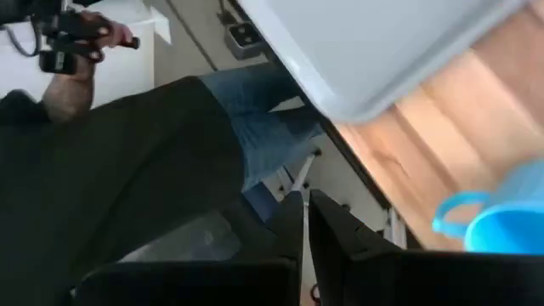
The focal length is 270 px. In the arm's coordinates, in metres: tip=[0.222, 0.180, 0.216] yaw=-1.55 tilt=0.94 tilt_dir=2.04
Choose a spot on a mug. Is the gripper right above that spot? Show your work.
Mug: pixel (505, 229)
Spot straight below the gripper: (507, 64)
Error right in the image ≈ 0.068 m
Error up in the image ≈ -0.135 m
Image right, in the arm's axes = (cos(yaw), sin(yaw)) = (cos(-1.55), sin(-1.55)) = (0.021, -1.000)
Image up, in the arm's axes = (-sin(yaw), cos(yaw)) = (1.000, 0.021)
Move = error right · image right + error up · image up = 0.068 · (0.021, -1.000) + (-0.135) · (1.000, 0.021) = (-0.134, -0.071) m
Target = tip + move = (0.222, 0.180) + (-0.134, -0.071) = (0.088, 0.109) m
Distance to move = √((-0.134)² + (-0.071)²) = 0.152 m
Lined up (within 0.02 m)? 0.152 ≥ 0.02, so no
